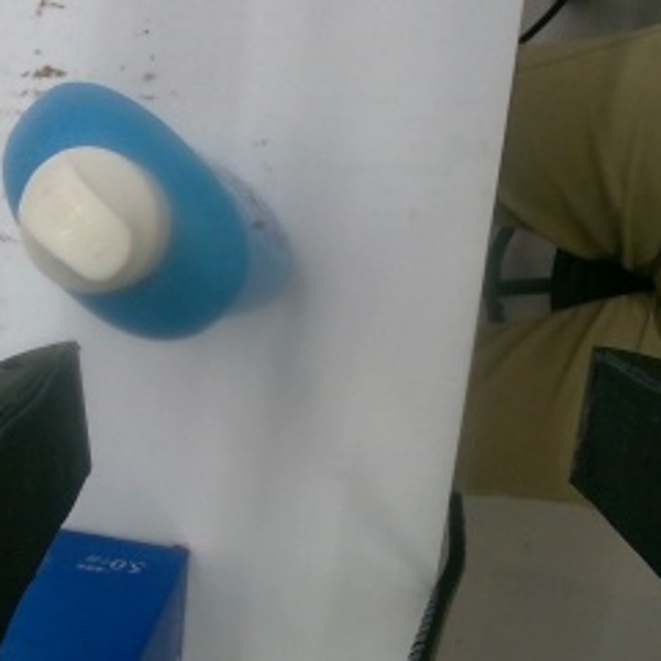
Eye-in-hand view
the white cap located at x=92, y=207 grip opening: 3 centimetres
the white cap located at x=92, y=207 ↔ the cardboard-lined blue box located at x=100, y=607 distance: 23 centimetres
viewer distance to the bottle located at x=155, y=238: 13 centimetres
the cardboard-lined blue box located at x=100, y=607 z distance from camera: 28 centimetres
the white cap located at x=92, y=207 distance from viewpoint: 12 centimetres
